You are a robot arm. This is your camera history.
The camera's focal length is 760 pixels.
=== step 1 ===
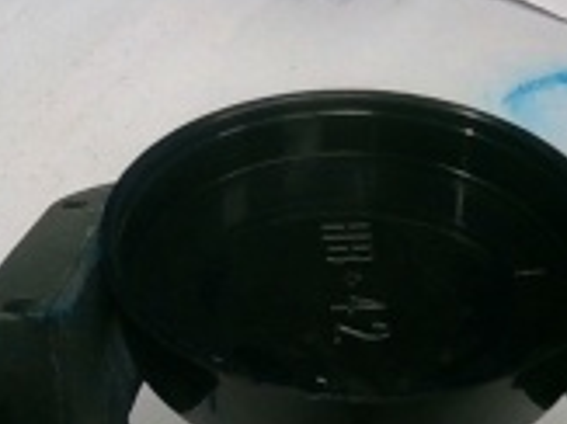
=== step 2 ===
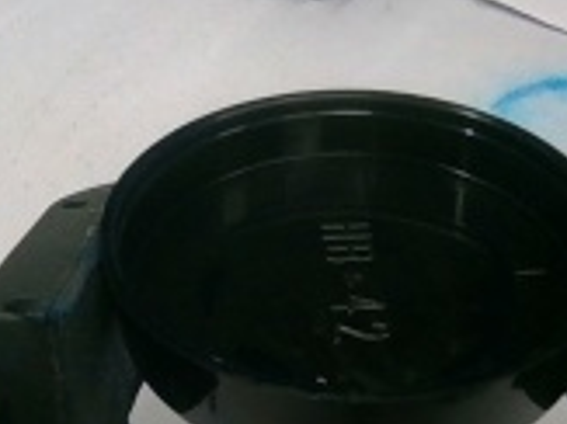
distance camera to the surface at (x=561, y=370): 80 mm
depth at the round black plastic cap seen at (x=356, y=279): 104 mm
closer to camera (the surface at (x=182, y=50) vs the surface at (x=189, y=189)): the surface at (x=189, y=189)
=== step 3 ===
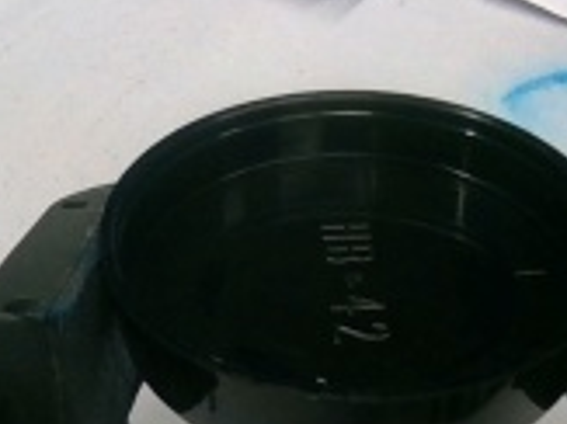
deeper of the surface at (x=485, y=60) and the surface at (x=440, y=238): the surface at (x=485, y=60)
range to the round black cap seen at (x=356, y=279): 102 mm
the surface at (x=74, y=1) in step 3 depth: 237 mm
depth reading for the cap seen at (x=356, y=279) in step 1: 101 mm
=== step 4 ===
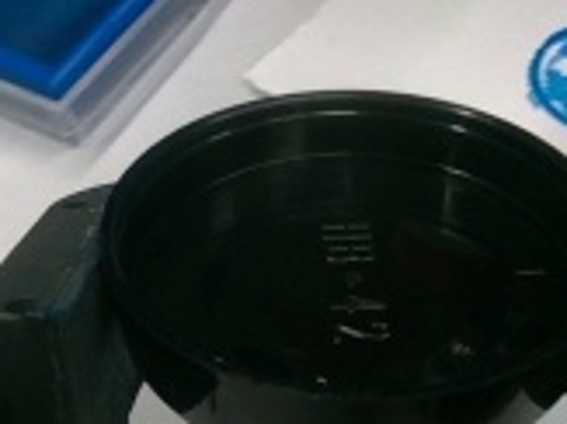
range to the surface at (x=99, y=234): 85 mm
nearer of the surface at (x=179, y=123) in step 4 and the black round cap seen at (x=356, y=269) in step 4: the black round cap seen at (x=356, y=269) in step 4
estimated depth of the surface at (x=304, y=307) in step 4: 88 mm
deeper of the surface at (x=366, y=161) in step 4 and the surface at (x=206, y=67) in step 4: the surface at (x=206, y=67) in step 4
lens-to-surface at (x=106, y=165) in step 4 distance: 185 mm
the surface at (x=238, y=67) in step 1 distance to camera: 198 mm
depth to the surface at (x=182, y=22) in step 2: 215 mm
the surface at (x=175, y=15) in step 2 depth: 218 mm
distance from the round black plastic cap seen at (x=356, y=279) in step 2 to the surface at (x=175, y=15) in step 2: 136 mm
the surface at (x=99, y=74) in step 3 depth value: 216 mm
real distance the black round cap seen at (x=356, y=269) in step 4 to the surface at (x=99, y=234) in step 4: 30 mm
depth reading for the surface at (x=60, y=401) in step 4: 71 mm
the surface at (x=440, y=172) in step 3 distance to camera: 108 mm
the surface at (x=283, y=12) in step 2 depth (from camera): 212 mm
